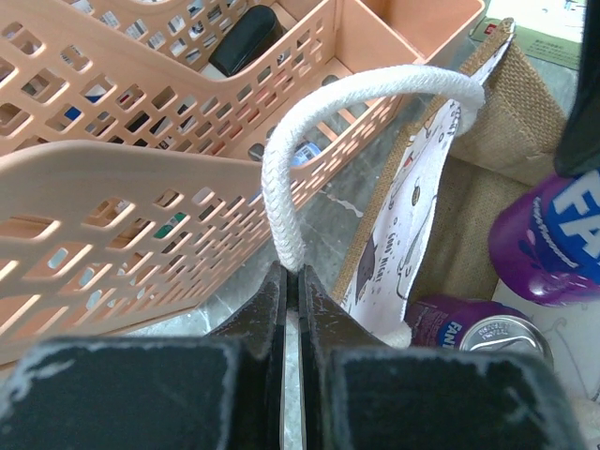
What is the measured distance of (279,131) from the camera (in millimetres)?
121

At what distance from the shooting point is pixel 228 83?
0.249 meters

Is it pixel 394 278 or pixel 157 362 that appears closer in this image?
pixel 157 362

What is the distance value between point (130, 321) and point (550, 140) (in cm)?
25.5

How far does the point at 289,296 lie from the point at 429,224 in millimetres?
83

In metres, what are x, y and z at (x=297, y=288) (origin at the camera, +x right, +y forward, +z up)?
(-0.001, 0.131, -0.022)

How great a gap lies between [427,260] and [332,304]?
0.228 m

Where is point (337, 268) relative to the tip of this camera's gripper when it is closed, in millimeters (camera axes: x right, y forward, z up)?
(32, 176, -18)

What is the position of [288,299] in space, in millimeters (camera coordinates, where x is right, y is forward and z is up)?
(-4, 129, -25)

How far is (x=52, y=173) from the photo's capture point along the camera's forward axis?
0.239ft

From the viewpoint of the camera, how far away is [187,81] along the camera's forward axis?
215 mm

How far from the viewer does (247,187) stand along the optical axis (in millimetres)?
176

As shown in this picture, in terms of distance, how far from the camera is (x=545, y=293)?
184 millimetres

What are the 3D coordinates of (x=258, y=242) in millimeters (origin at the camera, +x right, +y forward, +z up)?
(-35, 315, -13)

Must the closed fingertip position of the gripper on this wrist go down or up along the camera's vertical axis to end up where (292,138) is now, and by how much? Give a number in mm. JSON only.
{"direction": "up", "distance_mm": 48}

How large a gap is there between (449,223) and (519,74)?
0.157 metres

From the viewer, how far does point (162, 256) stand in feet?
0.528

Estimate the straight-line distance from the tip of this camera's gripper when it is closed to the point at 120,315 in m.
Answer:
0.097

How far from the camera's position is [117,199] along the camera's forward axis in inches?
3.89

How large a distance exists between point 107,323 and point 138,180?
0.343 feet

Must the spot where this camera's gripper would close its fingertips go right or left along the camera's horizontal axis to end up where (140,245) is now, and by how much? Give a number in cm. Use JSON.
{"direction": "left", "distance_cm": 5.9}

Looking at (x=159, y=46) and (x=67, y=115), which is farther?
(x=159, y=46)

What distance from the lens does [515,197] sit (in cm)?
32.4

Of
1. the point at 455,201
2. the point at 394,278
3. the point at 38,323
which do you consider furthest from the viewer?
the point at 455,201

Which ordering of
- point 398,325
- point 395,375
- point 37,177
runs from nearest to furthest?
1. point 395,375
2. point 37,177
3. point 398,325

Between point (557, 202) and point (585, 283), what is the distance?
39 millimetres

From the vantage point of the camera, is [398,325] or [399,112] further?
[399,112]
